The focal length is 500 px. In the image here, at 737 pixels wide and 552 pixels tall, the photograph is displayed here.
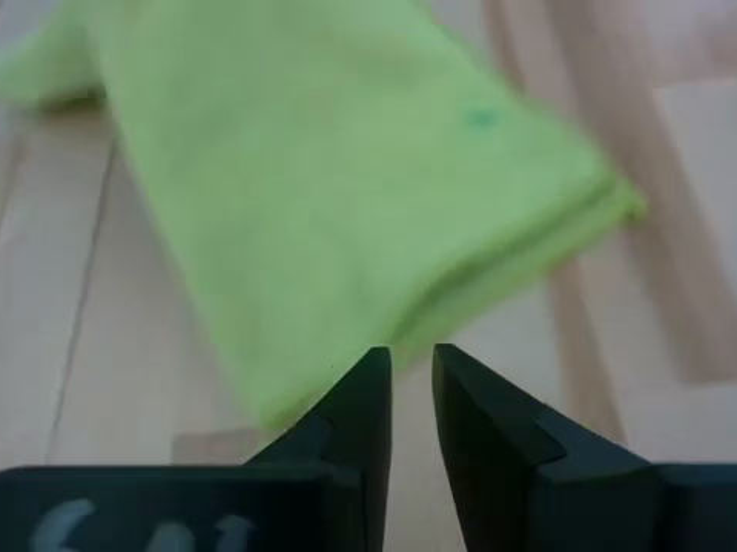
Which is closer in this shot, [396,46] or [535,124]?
[535,124]

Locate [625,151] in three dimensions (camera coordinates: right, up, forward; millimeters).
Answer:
(93, 45, 180)

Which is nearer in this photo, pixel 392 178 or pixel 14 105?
pixel 392 178

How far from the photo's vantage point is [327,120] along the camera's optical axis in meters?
0.197

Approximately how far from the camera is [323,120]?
197mm

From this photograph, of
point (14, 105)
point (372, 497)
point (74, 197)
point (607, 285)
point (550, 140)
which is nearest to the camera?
point (372, 497)

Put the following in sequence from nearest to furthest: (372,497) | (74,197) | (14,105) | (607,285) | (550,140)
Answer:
(372,497)
(607,285)
(550,140)
(74,197)
(14,105)

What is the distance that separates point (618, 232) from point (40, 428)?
0.204 m

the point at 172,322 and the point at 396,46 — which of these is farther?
the point at 396,46

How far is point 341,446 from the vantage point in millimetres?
62

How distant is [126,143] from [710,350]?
22.1 centimetres

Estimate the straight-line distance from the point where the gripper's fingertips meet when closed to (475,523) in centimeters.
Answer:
3.8

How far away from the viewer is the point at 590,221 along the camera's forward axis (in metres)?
0.169

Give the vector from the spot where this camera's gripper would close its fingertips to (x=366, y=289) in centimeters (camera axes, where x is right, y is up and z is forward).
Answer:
(-1.0, 1.6, 5.1)

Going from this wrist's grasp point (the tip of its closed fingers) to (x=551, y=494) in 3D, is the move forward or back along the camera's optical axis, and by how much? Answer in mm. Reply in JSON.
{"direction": "back", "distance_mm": 57}

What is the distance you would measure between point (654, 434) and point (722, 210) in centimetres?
8.0

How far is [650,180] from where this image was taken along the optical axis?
0.173m

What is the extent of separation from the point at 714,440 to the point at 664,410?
0.014m

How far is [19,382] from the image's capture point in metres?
0.173

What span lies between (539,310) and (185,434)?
0.119 metres

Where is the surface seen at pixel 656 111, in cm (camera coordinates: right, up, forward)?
(10.7, 6.1, 18.6)

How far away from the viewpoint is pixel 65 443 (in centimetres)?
16.0

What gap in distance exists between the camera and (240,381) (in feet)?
0.512

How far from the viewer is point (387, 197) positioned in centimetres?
17.7

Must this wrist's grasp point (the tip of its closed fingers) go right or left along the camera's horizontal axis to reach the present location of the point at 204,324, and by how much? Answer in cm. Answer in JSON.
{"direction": "left", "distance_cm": 6.5}

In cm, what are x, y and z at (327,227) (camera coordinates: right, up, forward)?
(-1.4, 1.7, 17.4)

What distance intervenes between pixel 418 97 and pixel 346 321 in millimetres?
98
